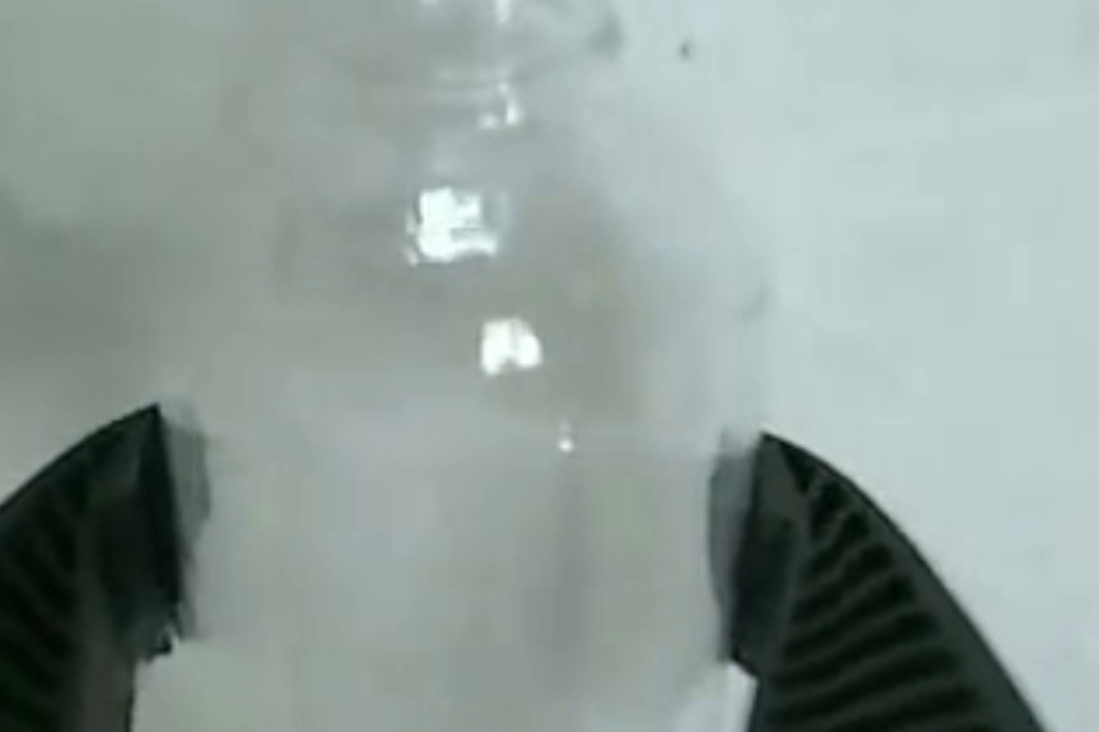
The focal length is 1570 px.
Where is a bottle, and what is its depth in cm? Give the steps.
Position in the image: (467, 397)
Opposite edges: (209, 455), (704, 528)
Apparent size = √((704 − 209)² + (528 − 455)²) = 500 px
True size ≈ 4.3 cm
Distance from the camera = focal length × true size / apparent size = 1570 × 4.3 / 500 = 13.5 cm
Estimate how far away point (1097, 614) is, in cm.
14.0
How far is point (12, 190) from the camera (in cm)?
12.7
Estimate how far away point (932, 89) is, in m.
0.119
